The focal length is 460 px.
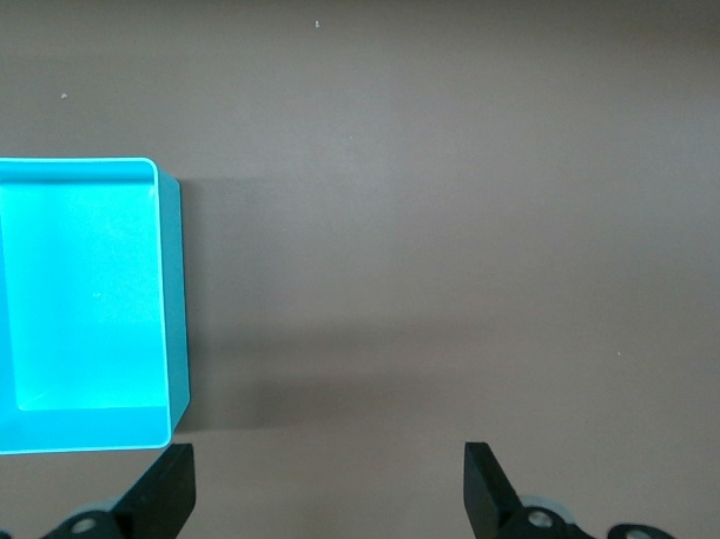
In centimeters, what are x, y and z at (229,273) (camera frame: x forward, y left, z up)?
(59.3, 17.0, -0.6)

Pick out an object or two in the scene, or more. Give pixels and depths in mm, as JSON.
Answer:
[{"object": "turquoise bin", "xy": [177, 310], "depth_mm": 551}]

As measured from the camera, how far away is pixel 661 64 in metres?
0.60

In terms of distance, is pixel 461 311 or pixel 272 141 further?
pixel 461 311

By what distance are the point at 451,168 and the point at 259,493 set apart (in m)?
0.51

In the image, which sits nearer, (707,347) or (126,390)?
(126,390)

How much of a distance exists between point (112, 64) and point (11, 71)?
119 millimetres

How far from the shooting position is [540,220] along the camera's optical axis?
24.13 inches

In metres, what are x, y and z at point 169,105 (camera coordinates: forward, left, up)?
(0.569, 0.238, 0.204)

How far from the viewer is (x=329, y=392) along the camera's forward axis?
0.62m

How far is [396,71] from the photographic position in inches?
22.94

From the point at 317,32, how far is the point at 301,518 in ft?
2.13

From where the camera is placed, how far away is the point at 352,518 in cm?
63.7

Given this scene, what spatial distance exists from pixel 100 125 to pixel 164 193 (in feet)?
0.50

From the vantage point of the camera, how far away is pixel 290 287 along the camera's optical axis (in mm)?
600

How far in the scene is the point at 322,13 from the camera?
22.45 inches

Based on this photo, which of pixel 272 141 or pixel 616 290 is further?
pixel 616 290

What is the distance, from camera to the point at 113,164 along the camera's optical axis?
0.49m
